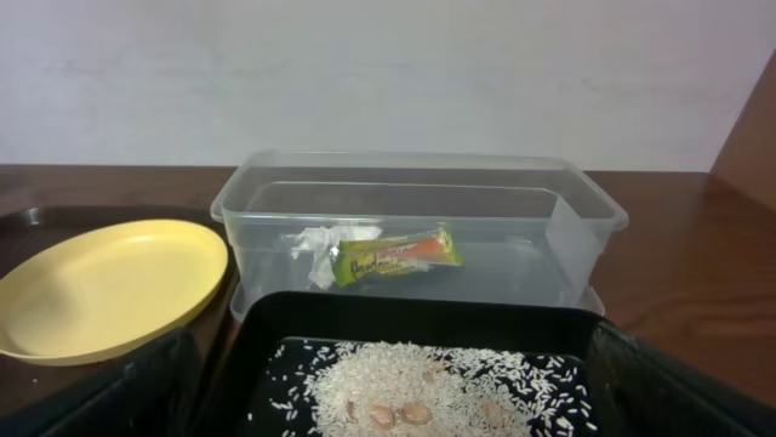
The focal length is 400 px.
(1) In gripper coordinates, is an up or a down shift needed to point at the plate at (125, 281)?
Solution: down
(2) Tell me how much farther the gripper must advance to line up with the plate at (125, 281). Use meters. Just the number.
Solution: 0.236
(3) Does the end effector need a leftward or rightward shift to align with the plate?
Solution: left
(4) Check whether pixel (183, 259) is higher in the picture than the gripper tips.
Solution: yes
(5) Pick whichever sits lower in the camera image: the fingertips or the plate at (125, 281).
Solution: the fingertips
